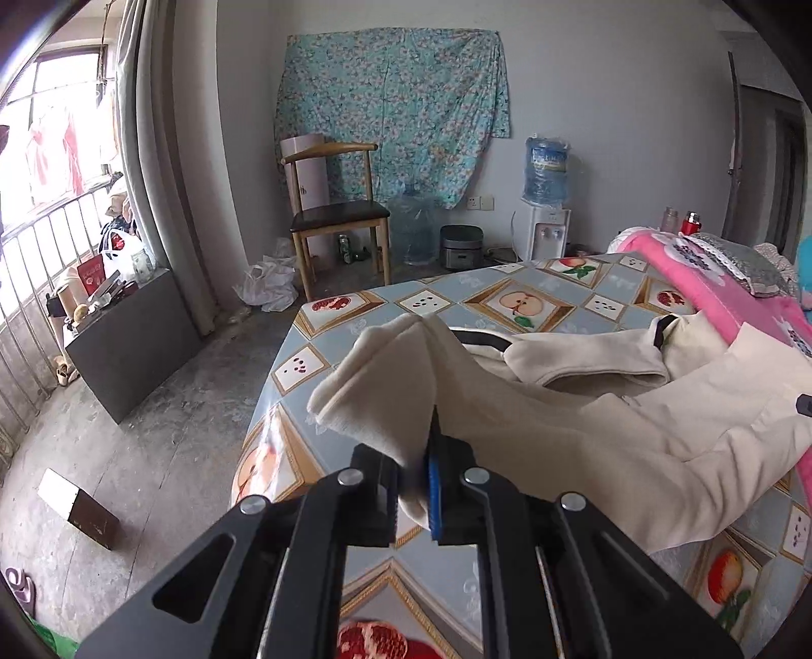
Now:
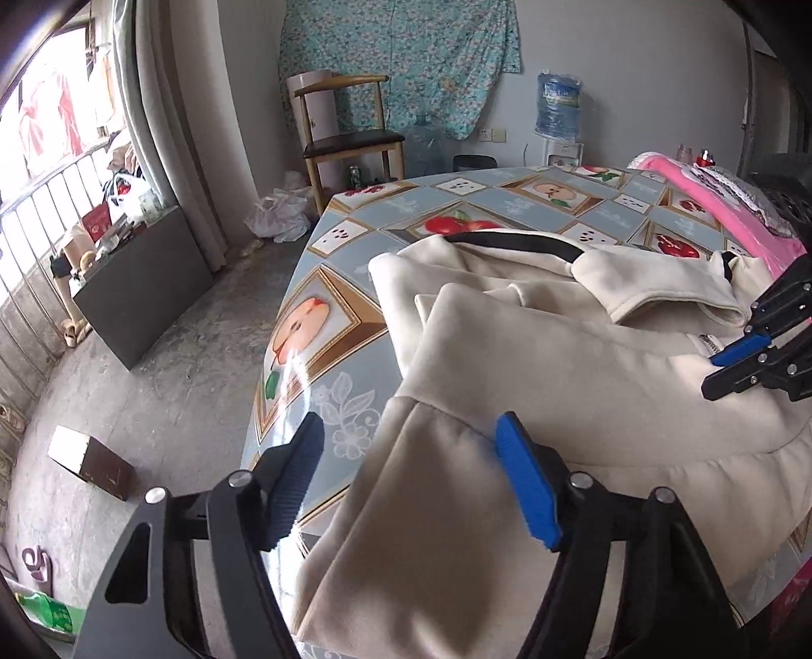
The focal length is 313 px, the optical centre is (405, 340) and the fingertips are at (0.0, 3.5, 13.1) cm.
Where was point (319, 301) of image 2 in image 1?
[273, 450]
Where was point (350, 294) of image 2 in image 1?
[298, 448]
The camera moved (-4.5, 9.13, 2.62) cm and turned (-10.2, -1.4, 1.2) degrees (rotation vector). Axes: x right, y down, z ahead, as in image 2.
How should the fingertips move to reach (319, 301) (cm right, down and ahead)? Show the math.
In image 1: (273, 450)
Lens distortion: too large to triangulate
Depth ≈ 26.1 cm
Right of the camera ≈ -7.4 cm
Down from the camera ≈ -3.4 cm
From the fingertips = (right, down, depth) − fingertips = (-7.4, -3.4, 26.1) − (0.0, 3.5, 13.1) = (-7.4, -6.9, 13.0) cm
Would closing now pinch that exact spot? no
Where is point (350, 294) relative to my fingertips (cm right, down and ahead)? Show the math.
In image 1: (298, 448)
Lens distortion: too large to triangulate
Depth ≈ 25.6 cm
Right of the camera = (x − centre x) × depth / focal length = (350 − 405) × 25.6 / 313 = -4.5 cm
Down from the camera = (y − centre y) × depth / focal length = (294 − 340) × 25.6 / 313 = -3.8 cm
From the fingertips = (right, down, depth) − fingertips = (-4.5, -3.8, 25.6) − (0.0, 3.5, 13.1) = (-4.5, -7.3, 12.5) cm
Would closing now pinch that exact spot? no
